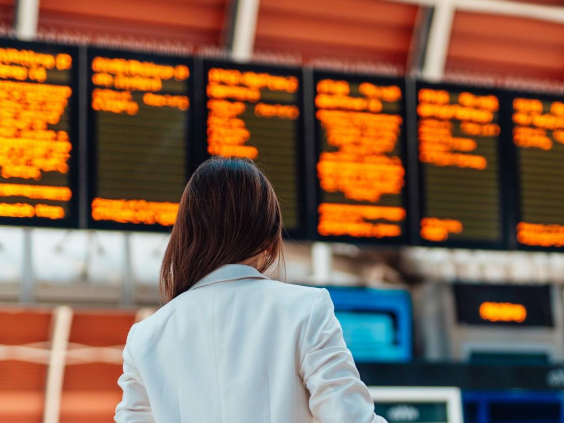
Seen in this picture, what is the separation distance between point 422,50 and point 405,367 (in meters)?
3.41

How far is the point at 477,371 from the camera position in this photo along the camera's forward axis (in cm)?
530

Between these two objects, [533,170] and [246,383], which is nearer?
[246,383]

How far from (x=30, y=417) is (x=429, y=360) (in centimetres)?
1116

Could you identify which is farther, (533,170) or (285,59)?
(285,59)

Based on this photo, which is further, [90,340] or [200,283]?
[90,340]

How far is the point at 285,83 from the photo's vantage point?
5.82 metres

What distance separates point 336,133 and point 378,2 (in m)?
2.14

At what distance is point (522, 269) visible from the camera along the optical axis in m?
7.38

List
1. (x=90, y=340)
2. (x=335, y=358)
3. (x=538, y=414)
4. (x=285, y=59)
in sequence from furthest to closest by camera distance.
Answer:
1. (x=90, y=340)
2. (x=285, y=59)
3. (x=538, y=414)
4. (x=335, y=358)

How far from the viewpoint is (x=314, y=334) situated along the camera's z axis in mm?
1517

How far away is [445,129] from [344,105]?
0.73 m

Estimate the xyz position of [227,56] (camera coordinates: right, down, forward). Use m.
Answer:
(-0.44, -1.26, 7.16)

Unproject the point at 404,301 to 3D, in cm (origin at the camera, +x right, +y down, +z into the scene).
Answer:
(82, 60, 587)

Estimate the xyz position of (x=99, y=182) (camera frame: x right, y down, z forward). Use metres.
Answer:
(-1.09, -0.17, 5.24)

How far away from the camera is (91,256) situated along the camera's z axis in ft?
23.0

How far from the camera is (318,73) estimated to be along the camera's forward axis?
5906 mm

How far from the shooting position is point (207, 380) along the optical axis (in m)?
1.59

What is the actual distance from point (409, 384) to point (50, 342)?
1095 cm

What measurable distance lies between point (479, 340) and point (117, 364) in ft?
35.2

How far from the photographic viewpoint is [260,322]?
1.58m

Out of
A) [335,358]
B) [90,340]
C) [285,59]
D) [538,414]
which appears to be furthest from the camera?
[90,340]

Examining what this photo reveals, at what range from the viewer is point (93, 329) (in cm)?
1522
